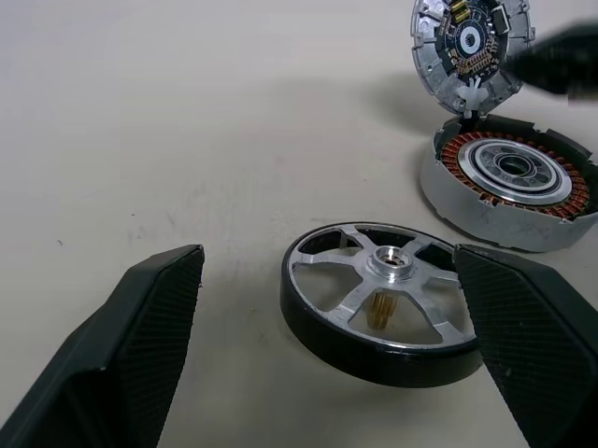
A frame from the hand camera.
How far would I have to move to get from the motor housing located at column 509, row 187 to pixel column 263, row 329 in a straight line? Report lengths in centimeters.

14.0

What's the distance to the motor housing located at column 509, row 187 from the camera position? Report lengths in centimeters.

18.3

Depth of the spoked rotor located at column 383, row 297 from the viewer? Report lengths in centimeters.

14.5

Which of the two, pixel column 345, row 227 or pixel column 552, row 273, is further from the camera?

pixel column 345, row 227

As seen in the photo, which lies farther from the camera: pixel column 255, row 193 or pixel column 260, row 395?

pixel column 255, row 193

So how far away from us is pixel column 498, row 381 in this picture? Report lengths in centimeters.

8.1

